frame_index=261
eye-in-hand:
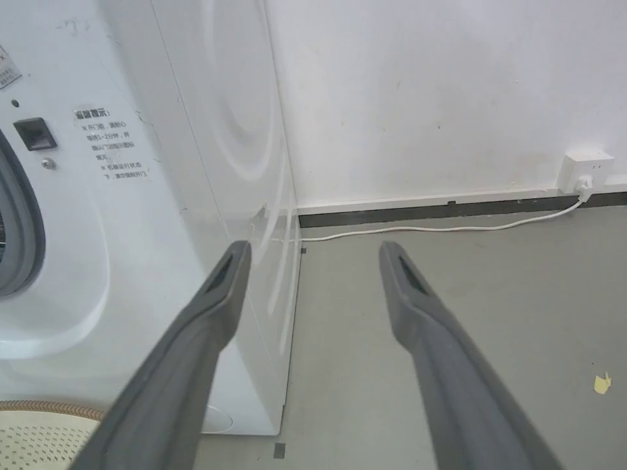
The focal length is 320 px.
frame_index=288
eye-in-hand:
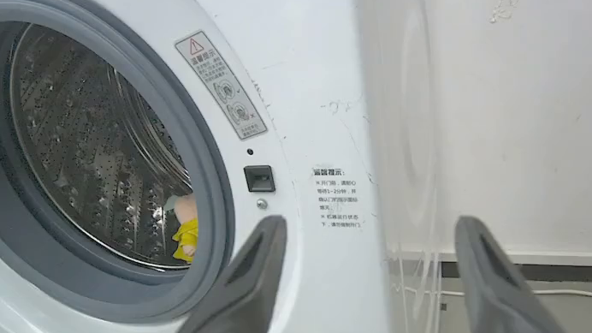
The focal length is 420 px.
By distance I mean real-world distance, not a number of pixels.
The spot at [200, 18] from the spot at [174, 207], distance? 38.8 centimetres
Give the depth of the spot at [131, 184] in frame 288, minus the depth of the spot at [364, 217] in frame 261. -24.0 centimetres
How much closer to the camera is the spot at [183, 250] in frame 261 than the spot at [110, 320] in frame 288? 23.5 centimetres
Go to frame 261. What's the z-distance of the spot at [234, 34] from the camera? 36.8 centimetres
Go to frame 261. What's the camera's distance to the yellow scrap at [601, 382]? 48.8 centimetres
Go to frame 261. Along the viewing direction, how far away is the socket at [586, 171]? 73.0 centimetres
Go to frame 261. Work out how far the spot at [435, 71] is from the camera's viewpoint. 63.7 centimetres
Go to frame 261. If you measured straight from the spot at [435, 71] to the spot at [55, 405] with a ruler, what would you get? 83.8 centimetres
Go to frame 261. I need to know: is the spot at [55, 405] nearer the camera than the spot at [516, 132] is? yes
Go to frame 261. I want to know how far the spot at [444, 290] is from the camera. 66.5 centimetres
